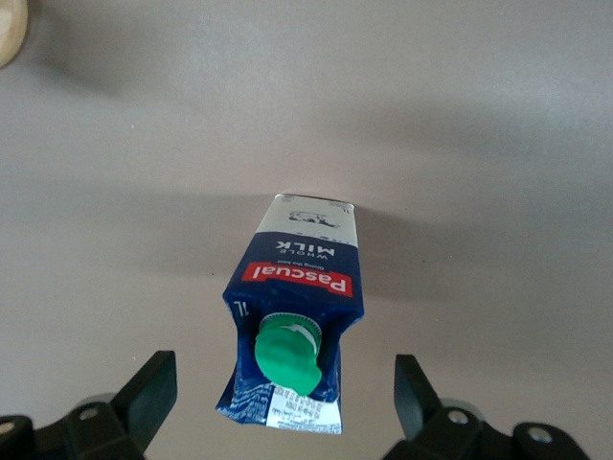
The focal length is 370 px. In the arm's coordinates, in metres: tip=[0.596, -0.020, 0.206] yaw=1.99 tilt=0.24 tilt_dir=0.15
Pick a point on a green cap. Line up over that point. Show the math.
Green cap: at (288, 340)
Going straight down, the gripper lands at: (286, 371)
Gap right in the image ≈ 0.002 m
Gap up in the image ≈ 0.014 m
Image right, in the arm's axes = (cos(yaw), sin(yaw)) = (cos(1.99), sin(1.99)) = (-0.407, 0.913)
Image up, in the arm's axes = (-sin(yaw), cos(yaw)) = (-0.913, -0.407)
Move = gap right × image right + gap up × image up = 0.002 × (-0.407, 0.913) + 0.014 × (-0.913, -0.407) = (-0.014, -0.004) m
Target = tip + move = (0.596, -0.020) + (-0.014, -0.004) = (0.582, -0.024) m
Length of the move = √((-0.014)² + (-0.004)²) = 0.015 m
Lined up before moving (within 0.02 m)? 0.015 < 0.02, so yes
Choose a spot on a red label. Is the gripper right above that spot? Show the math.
Red label: at (337, 283)
Going straight down, the gripper lands at: (286, 371)
Gap right in the image ≈ 0.024 m
Gap up in the image ≈ 0.024 m
Image right, in the arm's axes = (cos(yaw), sin(yaw)) = (cos(1.99), sin(1.99)) = (-0.407, 0.913)
Image up, in the arm's axes = (-sin(yaw), cos(yaw)) = (-0.913, -0.407)
Move = gap right × image right + gap up × image up = 0.024 × (-0.407, 0.913) + 0.024 × (-0.913, -0.407) = (-0.032, 0.012) m
Target = tip + move = (0.596, -0.020) + (-0.032, 0.012) = (0.564, -0.008) m
Length of the move = √((-0.032)² + 0.012²) = 0.034 m
Lined up (within 0.02 m)? 0.034 ≥ 0.02, so no
